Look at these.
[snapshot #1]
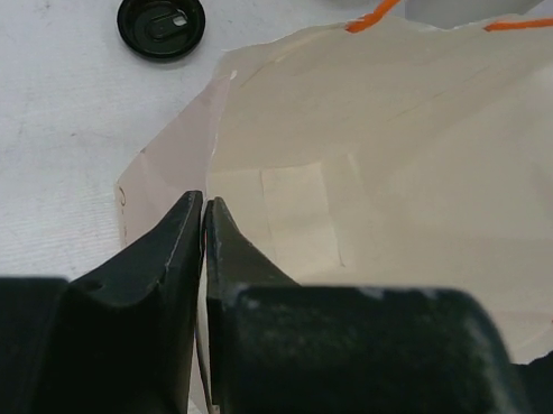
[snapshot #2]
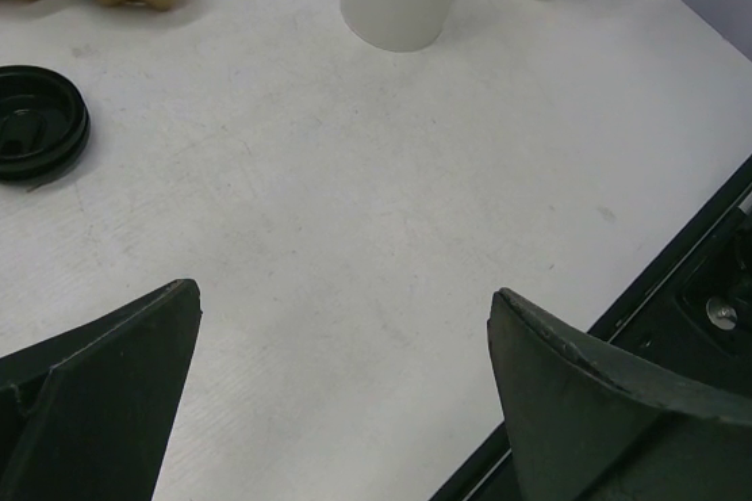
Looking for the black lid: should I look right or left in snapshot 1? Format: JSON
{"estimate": "left"}
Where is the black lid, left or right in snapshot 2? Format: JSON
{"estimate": "left"}
